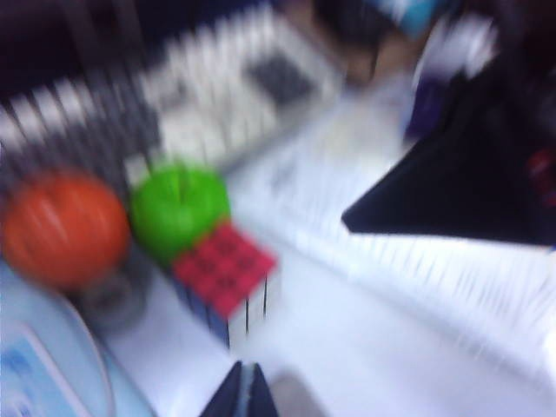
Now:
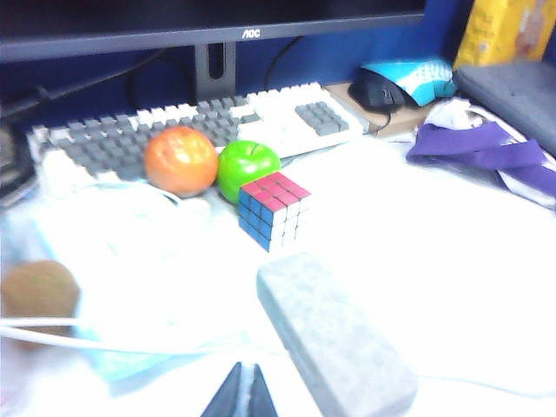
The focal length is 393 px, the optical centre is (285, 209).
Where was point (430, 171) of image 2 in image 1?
hidden
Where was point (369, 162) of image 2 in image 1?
[354, 143]
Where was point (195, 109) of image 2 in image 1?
[85, 91]
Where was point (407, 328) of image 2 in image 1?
out of view
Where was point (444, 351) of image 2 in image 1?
out of view
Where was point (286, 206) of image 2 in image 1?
[244, 298]
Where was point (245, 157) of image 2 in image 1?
[171, 204]
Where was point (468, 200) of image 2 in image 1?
hidden
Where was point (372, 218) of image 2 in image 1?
[368, 250]
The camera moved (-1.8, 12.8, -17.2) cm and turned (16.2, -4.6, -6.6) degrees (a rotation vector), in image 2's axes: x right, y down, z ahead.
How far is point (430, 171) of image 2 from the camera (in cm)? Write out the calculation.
In image 1: hidden, so can't triangulate
Depth by eye: about 57.9 cm
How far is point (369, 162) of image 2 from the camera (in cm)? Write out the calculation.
In image 1: (354, 143)
Lens distortion: small
Corrected for the turn = (354, 143) rotated by (-16.2, 4.6, 6.6) degrees = (388, 265)
Disparity in y = 265 - 162 = 103 px
Pixels from centre = 265 - 209 = 56 px
Depth = (focal length * move down - pixels from centre * move ahead) / disparity = (393 * 12.8 - 56 * (-17.2)) / 103 = (5030.4 - (-963.2)) / 103 = 5993.6 / 103 = 58.2 cm
